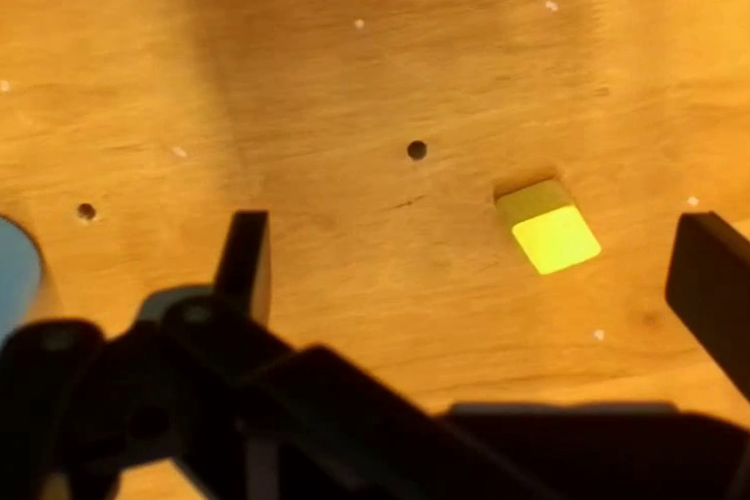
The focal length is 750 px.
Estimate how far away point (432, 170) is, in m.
0.35
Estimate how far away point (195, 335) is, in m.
0.11
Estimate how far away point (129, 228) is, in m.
0.36
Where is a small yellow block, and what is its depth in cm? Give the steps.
Position in the image: (540, 213)
Edge pixels: (524, 188), (571, 265)
Size in the image = sqrt((571 - 524)^2 + (265 - 188)^2) = 90 px
Real size ≈ 4.0 cm
Depth = focal length * real size / size in the image = 750 * 4.0 / 90 = 33.3 cm
